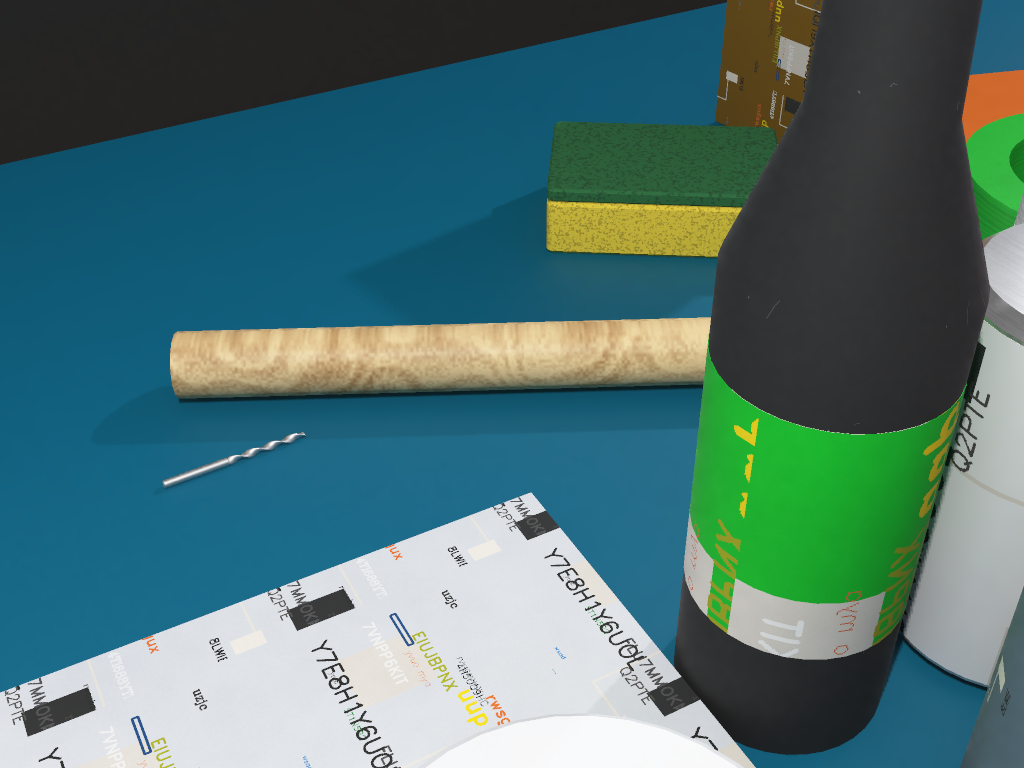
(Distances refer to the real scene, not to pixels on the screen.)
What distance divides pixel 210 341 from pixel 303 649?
14.1 centimetres

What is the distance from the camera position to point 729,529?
306 mm

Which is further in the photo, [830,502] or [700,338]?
[700,338]

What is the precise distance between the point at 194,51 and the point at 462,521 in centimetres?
43.1

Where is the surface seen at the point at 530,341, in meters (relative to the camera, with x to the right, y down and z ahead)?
(0.007, -0.015, 0.456)

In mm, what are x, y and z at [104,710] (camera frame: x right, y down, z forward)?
(-112, 90, 343)

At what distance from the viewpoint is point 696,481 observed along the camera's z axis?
12.54 inches

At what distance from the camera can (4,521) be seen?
418 millimetres

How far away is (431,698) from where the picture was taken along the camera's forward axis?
0.346 meters

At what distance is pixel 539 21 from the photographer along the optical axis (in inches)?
32.35

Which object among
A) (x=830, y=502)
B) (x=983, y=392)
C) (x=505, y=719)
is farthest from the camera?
(x=505, y=719)

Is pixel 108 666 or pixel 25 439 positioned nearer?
pixel 108 666

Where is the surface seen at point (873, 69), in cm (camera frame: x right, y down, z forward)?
(6.9, -6.0, 23.8)

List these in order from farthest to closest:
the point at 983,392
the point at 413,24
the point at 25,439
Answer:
1. the point at 413,24
2. the point at 25,439
3. the point at 983,392

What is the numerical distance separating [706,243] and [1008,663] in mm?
287

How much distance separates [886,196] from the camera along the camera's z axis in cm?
24.9

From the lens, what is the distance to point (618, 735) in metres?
0.193

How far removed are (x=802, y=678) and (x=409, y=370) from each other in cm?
19.1

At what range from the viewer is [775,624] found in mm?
314

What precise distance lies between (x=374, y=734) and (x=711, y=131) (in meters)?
0.338

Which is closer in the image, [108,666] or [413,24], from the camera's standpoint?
[108,666]

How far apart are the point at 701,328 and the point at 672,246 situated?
90 millimetres

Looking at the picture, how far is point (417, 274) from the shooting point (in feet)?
1.759
